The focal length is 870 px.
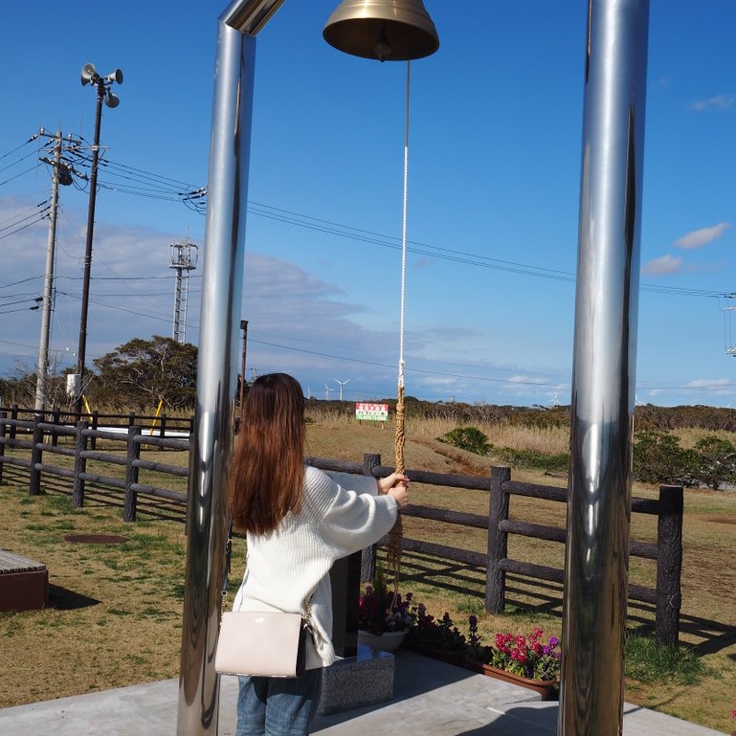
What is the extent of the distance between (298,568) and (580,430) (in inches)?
49.0

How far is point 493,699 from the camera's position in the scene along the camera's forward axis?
4566 mm

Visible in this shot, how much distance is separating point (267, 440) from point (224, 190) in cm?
105

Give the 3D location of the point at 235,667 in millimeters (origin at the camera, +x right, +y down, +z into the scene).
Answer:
(-409, 928, 2688)

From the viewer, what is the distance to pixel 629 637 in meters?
6.58

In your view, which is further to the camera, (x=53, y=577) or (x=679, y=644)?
(x=53, y=577)

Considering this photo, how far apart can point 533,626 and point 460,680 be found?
2303mm

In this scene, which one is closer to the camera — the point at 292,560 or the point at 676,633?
the point at 292,560

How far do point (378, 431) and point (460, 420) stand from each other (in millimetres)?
7740

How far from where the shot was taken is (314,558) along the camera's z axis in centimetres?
278

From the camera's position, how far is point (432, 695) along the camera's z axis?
4536 millimetres

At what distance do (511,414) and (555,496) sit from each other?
150ft

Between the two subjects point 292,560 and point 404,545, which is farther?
point 404,545

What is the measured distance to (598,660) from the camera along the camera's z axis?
5.98ft

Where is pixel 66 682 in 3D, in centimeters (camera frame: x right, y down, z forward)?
(-174, 182, 502)

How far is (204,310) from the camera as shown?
3227 mm

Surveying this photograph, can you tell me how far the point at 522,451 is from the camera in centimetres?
2850

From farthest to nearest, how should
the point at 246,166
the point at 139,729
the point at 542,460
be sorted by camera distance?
the point at 542,460 → the point at 139,729 → the point at 246,166

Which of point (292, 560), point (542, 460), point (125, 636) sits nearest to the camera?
point (292, 560)

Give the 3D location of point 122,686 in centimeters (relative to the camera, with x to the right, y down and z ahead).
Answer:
(-136, 177, 481)

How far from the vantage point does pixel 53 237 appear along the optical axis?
31.1m

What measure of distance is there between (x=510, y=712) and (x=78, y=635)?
3.20m

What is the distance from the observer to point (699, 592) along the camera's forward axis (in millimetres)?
8996
